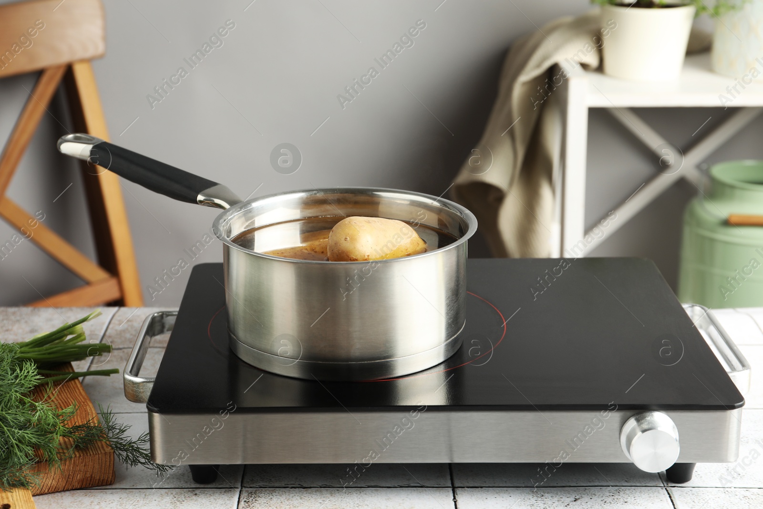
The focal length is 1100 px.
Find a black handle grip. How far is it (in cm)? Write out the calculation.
Location: (149, 171)
Edges: (90, 150), (204, 190)
Size in pixels = √((204 − 90)² + (190 − 150)²) = 121 px
True size ≈ 9.2 cm
Depth = focal length × true size ÷ size in pixels = 1100 × 9.2 ÷ 121 = 83.6 cm
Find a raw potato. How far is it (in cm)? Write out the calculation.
Location: (372, 240)
Edges: (329, 240), (423, 240)
Size in pixels = 423 − 329 = 94 px
True size ≈ 6.4 cm
Depth = focal length × true size ÷ size in pixels = 1100 × 6.4 ÷ 94 = 74.9 cm
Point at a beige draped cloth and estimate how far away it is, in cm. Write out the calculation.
Location: (526, 137)
Edges: (490, 247), (570, 18)
Size in pixels = √((570 − 490)² + (247 − 18)²) = 243 px
True size ≈ 30.4 cm
Depth = focal length × true size ÷ size in pixels = 1100 × 30.4 ÷ 243 = 137.6 cm
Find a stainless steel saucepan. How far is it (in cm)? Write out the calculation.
Location: (320, 293)
Edges: (58, 146), (458, 333)
Size in pixels = √((458 − 58)² + (333 − 146)²) = 442 px
True size ≈ 29.0 cm
Depth = focal length × true size ÷ size in pixels = 1100 × 29.0 ÷ 442 = 72.2 cm
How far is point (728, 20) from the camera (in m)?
1.294
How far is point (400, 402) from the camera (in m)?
0.701
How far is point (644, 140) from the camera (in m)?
1.539
